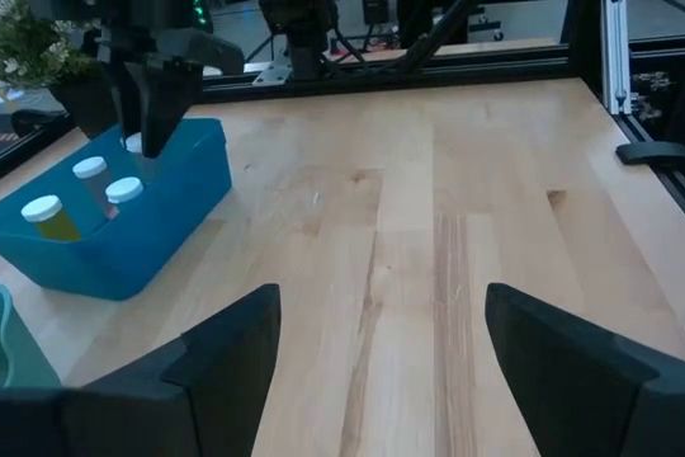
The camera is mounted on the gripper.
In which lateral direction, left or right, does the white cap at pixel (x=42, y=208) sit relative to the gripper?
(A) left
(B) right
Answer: (A)
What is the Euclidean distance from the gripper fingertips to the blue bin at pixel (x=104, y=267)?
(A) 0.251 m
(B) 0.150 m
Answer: (A)
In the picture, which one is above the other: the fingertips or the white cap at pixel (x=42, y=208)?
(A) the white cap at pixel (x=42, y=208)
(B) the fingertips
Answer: (A)
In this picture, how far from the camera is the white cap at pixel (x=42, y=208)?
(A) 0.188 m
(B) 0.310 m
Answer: (B)
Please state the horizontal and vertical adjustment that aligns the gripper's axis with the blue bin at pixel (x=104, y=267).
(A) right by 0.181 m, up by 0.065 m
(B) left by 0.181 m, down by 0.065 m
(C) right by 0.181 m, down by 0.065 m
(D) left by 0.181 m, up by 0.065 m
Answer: (B)
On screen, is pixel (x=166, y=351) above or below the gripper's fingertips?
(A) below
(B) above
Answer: (A)
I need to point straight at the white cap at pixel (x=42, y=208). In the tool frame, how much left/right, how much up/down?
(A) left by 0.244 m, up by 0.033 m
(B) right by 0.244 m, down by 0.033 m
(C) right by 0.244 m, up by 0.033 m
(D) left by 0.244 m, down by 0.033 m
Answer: (D)
